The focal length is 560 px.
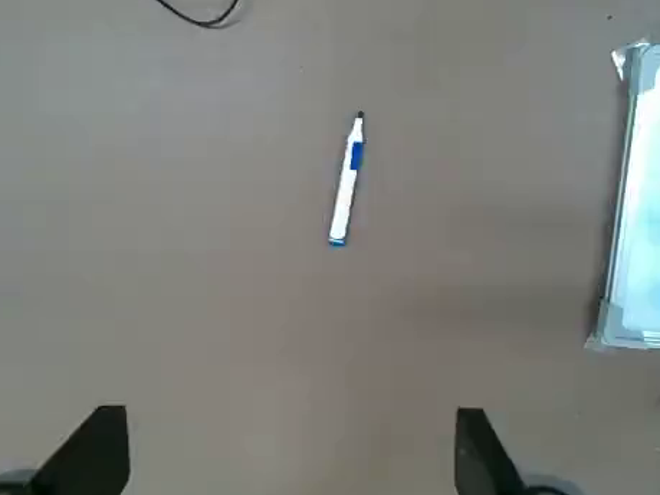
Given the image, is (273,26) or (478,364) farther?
(478,364)

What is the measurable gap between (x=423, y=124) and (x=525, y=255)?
0.17m

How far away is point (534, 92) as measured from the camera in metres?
0.54

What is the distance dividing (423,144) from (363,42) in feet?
0.38

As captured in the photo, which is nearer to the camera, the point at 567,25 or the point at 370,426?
the point at 567,25

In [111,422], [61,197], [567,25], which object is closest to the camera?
[111,422]

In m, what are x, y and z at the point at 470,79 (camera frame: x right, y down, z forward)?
(0.138, -0.165, 0.545)

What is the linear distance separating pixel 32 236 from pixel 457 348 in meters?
0.47

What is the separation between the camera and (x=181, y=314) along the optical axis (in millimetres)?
603

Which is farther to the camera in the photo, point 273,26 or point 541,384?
point 541,384

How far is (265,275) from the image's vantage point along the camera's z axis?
591mm

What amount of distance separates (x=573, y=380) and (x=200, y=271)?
1.348 feet

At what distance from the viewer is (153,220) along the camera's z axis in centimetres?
58.8

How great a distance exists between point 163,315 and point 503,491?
54.3cm

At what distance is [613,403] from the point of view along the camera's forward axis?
1.950ft

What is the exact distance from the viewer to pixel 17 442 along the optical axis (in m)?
0.64

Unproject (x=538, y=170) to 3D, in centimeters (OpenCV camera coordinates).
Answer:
(20.8, -7.7, 55.7)

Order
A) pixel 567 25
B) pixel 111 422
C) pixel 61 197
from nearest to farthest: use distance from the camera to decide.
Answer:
pixel 111 422
pixel 567 25
pixel 61 197

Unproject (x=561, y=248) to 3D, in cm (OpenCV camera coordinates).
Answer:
(23.6, 0.1, 56.9)

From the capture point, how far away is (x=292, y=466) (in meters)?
0.63

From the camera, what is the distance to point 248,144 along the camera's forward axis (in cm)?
56.8

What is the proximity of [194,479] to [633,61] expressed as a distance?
635 mm

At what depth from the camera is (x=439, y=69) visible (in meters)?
0.55
